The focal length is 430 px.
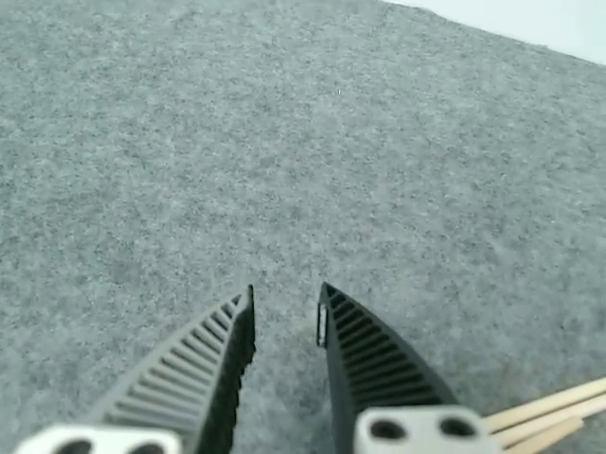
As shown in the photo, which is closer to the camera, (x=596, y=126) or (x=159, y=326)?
(x=159, y=326)

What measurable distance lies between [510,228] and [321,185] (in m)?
0.108

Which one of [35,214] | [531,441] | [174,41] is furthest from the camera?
[174,41]

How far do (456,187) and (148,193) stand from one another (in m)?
0.178

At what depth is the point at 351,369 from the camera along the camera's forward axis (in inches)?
3.71

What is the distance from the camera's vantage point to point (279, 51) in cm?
32.3

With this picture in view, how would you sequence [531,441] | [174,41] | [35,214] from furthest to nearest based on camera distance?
[174,41]
[35,214]
[531,441]

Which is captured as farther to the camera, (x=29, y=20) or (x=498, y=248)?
(x=29, y=20)

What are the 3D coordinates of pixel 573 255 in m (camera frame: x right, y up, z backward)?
(0.145, -0.013, -0.230)

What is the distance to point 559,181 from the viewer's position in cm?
26.2

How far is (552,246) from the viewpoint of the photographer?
23.3cm

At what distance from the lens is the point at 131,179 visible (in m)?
0.243

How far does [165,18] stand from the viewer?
1.098 feet

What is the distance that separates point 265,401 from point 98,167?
16.3cm

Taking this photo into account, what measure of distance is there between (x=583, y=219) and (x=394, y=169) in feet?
0.361

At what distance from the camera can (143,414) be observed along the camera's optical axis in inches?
3.15

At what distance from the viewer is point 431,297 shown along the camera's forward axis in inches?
8.31

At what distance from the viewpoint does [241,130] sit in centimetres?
27.0

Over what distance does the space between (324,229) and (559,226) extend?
133mm

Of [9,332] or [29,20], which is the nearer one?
[9,332]

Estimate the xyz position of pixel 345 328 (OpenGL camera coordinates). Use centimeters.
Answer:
(1.1, -2.5, -10.9)

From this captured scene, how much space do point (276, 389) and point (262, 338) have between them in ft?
0.077

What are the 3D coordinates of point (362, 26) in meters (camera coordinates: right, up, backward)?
(0.049, 0.167, -0.350)
